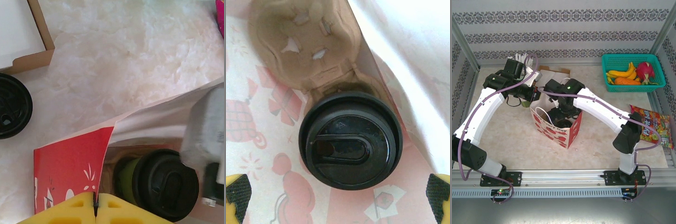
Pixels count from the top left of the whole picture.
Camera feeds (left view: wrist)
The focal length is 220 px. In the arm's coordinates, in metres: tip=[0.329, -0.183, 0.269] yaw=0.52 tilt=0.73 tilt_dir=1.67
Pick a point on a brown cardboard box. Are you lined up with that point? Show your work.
Brown cardboard box: at (43, 29)
Going straight down, the gripper lands at: (38, 179)
Offset right in the image ≈ -0.009 m, after correcting for the viewing angle (in raw pixels, the point is right of the landing spot)
Offset up in the image ≈ 0.221 m
Image right, in the arm's axes = (cos(yaw), sin(yaw)) = (cos(0.52), sin(0.52)) = (0.868, 0.497)
Image up, in the arm's axes = (-sin(yaw), cos(yaw)) = (-0.497, 0.868)
Move = offset right × image right + offset up × image up = -0.009 × (0.868, 0.497) + 0.221 × (-0.497, 0.868) = (-0.118, 0.187) m
Goal = tip + move = (0.329, -0.183) + (-0.118, 0.187) = (0.211, 0.004) m
Length of the move = √((-0.118)² + 0.187²) = 0.221 m
Lined up (within 0.02 m)? 0.221 ≥ 0.02, so no
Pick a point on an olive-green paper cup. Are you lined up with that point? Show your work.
Olive-green paper cup: at (125, 176)
Going straight down, the gripper lands at: (38, 179)
Offset right in the image ≈ 0.106 m
Offset up in the image ≈ 0.006 m
Image right, in the arm's axes = (cos(yaw), sin(yaw)) = (cos(0.52), sin(0.52)) = (0.868, 0.497)
Image up, in the arm's axes = (-sin(yaw), cos(yaw)) = (-0.497, 0.868)
Move = offset right × image right + offset up × image up = 0.106 × (0.868, 0.497) + 0.006 × (-0.497, 0.868) = (0.089, 0.058) m
Goal = tip + move = (0.329, -0.183) + (0.089, 0.058) = (0.418, -0.125) m
Length of the move = √(0.089² + 0.058²) = 0.106 m
Lined up (within 0.02 m)? 0.106 ≥ 0.02, so no
